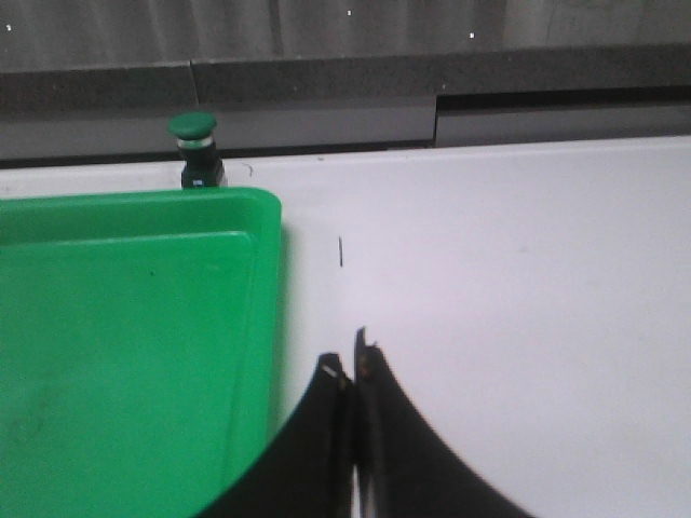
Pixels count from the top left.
Query: Give me the range from the camera to the green tray @ <120, 325>. (in centimetres) Tell me briefly.
Result: Roughly 33.4 centimetres from the viewpoint.
Query: am i left of the green tray @ <120, 325>
Return a boolean.
Result: false
